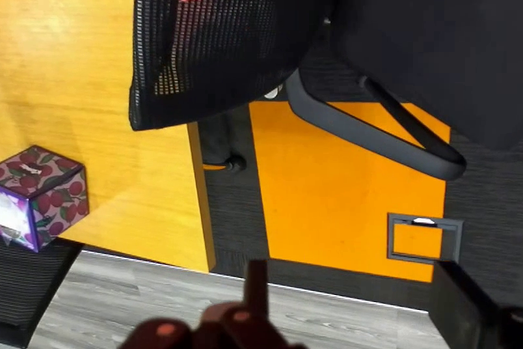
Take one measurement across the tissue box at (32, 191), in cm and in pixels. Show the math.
True size ≈ 16.0 cm
Edges: (14, 155), (55, 237)
Size in the image = √((55 − 14)² + (237 − 155)²) = 92 px
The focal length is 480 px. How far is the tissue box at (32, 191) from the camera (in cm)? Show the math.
Depth = focal length × true size ÷ size in the image = 480 × 16.0 ÷ 92 = 83.5 cm
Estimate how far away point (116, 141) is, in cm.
77.2
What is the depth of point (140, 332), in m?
0.12
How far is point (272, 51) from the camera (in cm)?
62.4
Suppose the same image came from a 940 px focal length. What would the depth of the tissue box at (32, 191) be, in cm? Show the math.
Depth = focal length × true size ÷ size in the image = 940 × 16.0 ÷ 92 = 163.5 cm
